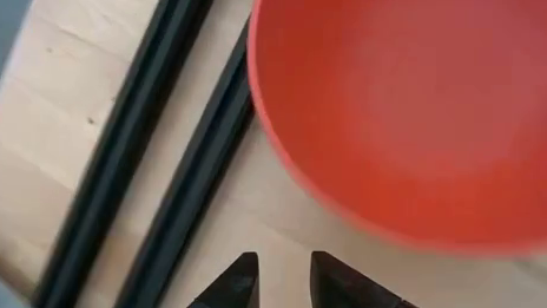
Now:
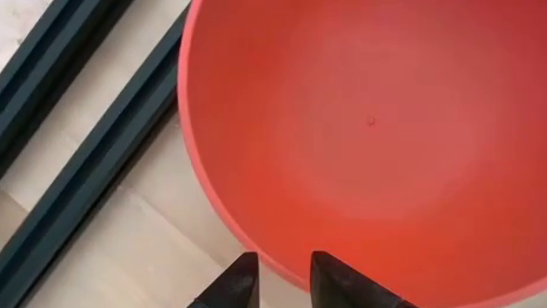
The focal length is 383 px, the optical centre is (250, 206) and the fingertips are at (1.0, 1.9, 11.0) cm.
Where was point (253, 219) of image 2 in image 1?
[342, 192]
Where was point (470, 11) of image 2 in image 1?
out of view
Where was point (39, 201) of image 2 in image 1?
[152, 223]
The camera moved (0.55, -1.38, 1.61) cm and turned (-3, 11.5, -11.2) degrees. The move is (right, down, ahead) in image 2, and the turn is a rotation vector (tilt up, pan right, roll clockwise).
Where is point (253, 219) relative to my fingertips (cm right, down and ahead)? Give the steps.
Match in image 1: (342, 192)
Lens distortion: small
With the camera's turn undone = (342, 192) rotated by (3, -11.5, 11.2) degrees = (267, 183)
Disparity in y = 183 - 219 = -36 px
Pixels from centre = 183 - 206 = -23 px
Depth = (focal length * move down - pixels from centre * move ahead) / disparity = (383 * (-1.38) - (-23) * 1.61) / (-36) = (-528.54 - (-37.03)) / (-36) = -491.51 / (-36) = 13.7 cm
Right of the camera = (x - centre x) * depth / focal length = (253 - 250) * 13.7 / 383 = 0.1 cm
Down from the camera = (y - centre y) * depth / focal length = (219 - 206) * 13.7 / 383 = 0.5 cm
From the fingertips = (right, down, depth) - fingertips = (0.1, 0.5, 13.7) - (1.0, 1.9, 11.0) = (-0.9, -1.4, 2.7) cm
Between the fingers? no
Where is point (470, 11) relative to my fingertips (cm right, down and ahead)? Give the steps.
Match in image 1: out of view, so can't triangulate
Depth ~ 16.4 cm
Right of the camera ~ 9.6 cm
Down from the camera ~ -8.5 cm
From the fingertips = (right, down, depth) - fingertips = (9.6, -8.5, 16.4) - (1.0, 1.9, 11.0) = (8.6, -10.4, 5.4) cm
Between the fingers? no
